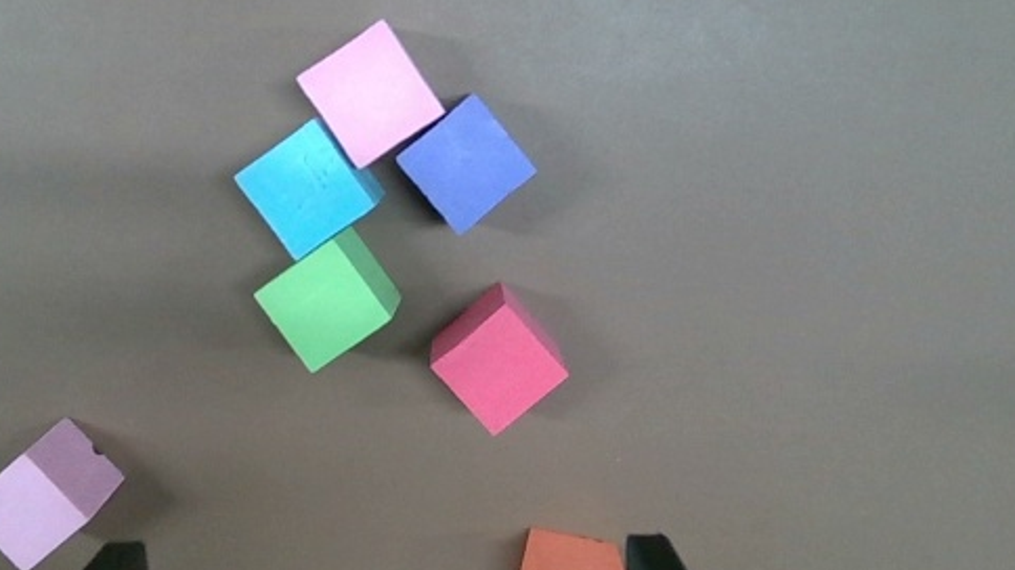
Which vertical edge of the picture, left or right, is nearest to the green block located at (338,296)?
Left
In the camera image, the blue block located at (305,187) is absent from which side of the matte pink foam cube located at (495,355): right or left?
Right
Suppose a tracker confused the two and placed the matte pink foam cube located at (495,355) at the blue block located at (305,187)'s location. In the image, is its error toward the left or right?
Left
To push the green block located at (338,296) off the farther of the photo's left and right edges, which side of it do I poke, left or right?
Left
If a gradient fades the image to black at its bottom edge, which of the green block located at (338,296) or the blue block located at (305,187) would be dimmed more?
The green block
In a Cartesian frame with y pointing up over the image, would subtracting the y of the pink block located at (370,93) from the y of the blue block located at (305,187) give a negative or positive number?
Negative
